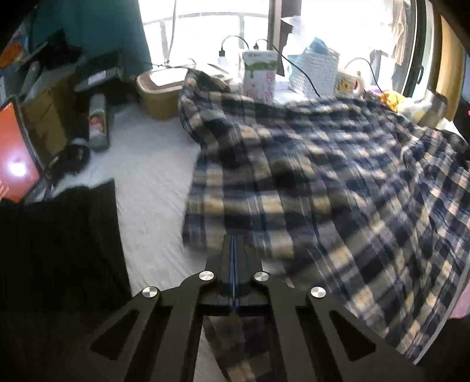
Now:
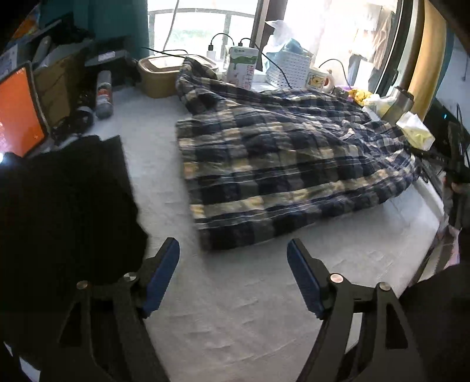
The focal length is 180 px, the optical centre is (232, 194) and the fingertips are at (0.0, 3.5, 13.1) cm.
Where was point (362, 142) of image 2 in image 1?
[415, 168]
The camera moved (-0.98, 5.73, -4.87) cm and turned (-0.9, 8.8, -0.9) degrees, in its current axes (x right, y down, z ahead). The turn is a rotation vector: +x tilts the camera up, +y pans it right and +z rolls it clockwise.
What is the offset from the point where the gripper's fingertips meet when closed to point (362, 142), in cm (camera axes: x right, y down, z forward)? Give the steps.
Same point in image 1: (415, 168)
Lens distortion: too large to triangulate
Estimated depth: about 22.5 cm
Right of the camera: about 20.8 cm
Down from the camera: about -8.3 cm
From the fingertips = (right, down, depth) - fingertips = (20.8, -8.3, 22.5) - (0.0, 3.5, 13.1) = (20.8, -11.8, 9.4) cm
If I closed now, would that point be between the fingertips? no
